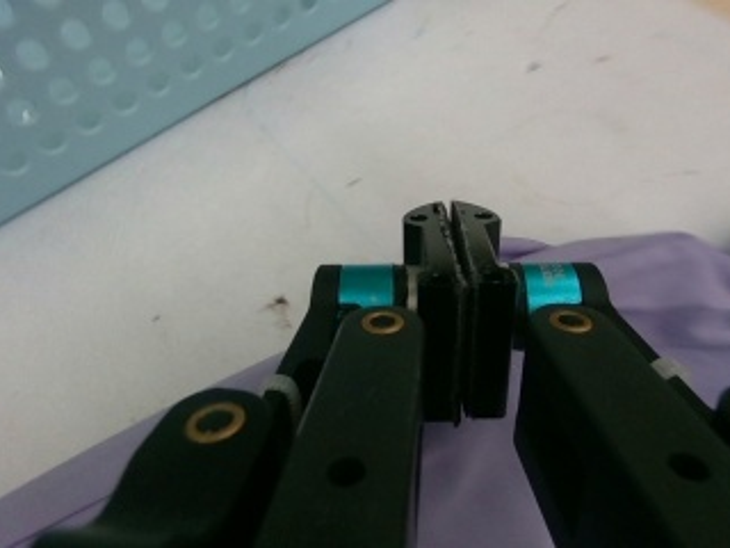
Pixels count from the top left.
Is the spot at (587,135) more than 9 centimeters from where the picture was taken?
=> yes
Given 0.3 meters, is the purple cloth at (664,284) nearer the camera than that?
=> yes
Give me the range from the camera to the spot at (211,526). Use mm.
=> 49 millimeters
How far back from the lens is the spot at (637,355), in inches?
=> 2.6 inches
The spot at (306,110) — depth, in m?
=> 0.225 meters
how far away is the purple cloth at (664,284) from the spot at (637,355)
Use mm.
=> 109 millimeters
